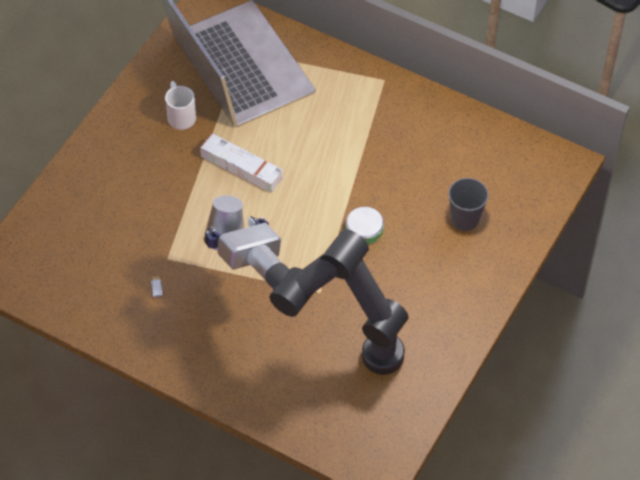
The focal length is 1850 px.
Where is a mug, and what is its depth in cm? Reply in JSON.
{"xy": [180, 107], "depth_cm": 435.2}
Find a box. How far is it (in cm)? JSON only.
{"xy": [241, 163], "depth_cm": 422.1}
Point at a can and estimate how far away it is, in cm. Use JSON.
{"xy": [366, 223], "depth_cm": 413.4}
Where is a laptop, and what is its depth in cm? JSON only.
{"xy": [241, 61], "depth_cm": 441.8}
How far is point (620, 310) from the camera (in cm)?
486.7
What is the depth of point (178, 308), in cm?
404.8
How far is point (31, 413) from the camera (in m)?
4.685
